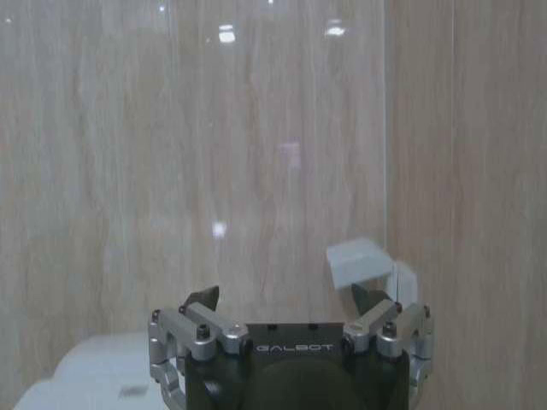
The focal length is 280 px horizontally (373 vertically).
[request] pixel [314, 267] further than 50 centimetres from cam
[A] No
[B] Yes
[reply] [B] Yes
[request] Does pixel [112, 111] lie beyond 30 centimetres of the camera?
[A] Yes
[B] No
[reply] [A] Yes
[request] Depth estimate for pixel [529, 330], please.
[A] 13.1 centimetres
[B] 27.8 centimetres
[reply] [B] 27.8 centimetres
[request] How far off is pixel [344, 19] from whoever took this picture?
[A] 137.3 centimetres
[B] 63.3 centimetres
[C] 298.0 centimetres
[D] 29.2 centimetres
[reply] [B] 63.3 centimetres
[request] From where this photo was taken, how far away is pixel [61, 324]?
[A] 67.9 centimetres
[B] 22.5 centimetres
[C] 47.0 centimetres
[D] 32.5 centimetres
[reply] [A] 67.9 centimetres
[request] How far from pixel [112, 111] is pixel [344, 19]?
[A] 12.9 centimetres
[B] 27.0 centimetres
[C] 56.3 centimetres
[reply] [C] 56.3 centimetres
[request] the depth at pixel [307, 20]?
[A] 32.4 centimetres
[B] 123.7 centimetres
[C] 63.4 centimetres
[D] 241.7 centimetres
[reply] [C] 63.4 centimetres
